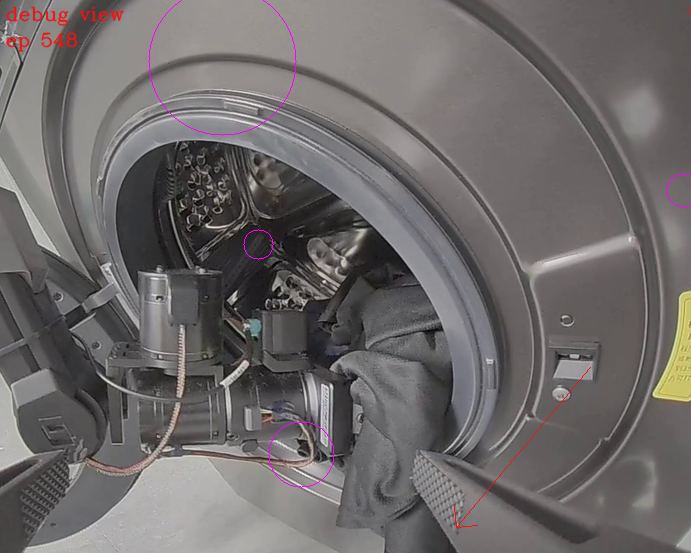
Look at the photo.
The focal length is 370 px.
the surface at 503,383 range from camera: 18 cm
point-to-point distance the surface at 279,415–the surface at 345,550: 42 cm
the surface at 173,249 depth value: 35 cm
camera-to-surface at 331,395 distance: 24 cm
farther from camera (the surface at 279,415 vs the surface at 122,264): the surface at 122,264
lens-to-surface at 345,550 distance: 50 cm
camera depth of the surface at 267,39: 13 cm
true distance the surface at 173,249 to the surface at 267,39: 27 cm
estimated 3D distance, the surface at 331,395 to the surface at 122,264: 22 cm
